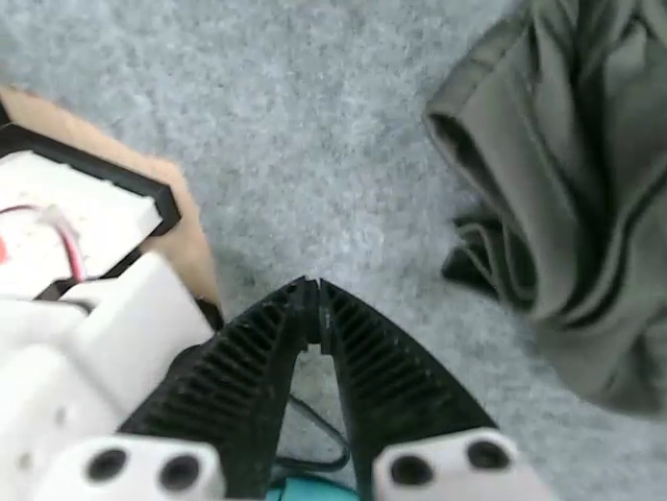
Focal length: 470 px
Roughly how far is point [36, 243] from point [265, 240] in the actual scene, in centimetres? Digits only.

7.9

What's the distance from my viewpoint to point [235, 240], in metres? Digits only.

0.173

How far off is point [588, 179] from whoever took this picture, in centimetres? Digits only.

13.5

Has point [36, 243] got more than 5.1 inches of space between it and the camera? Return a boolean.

True

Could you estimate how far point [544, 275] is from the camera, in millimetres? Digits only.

141

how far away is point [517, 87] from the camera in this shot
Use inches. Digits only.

4.9

